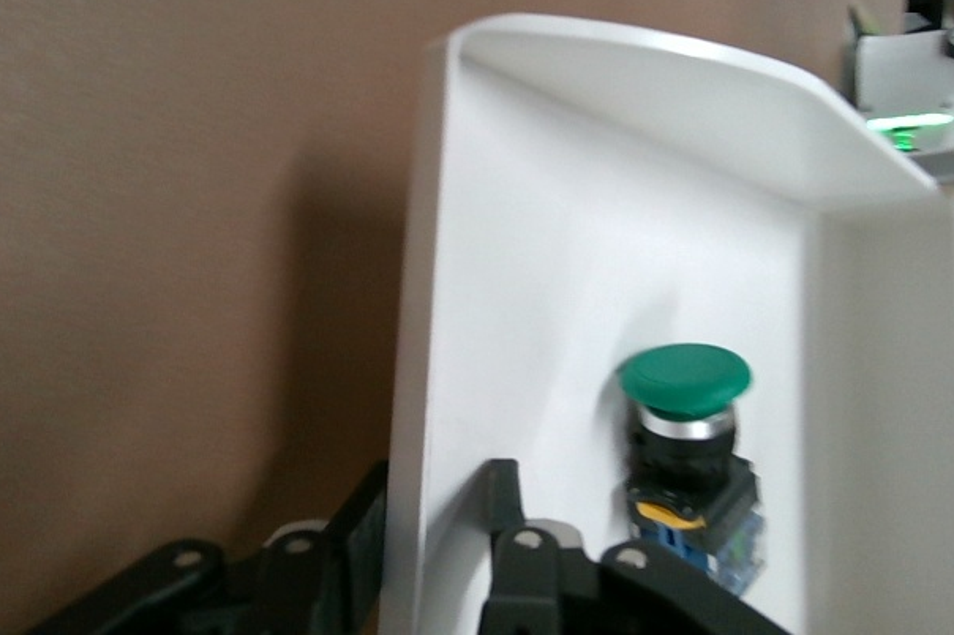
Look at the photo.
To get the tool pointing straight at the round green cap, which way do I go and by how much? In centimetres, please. right 7.3 cm, up 2.4 cm
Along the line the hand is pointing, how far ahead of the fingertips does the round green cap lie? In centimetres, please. around 2.4 cm
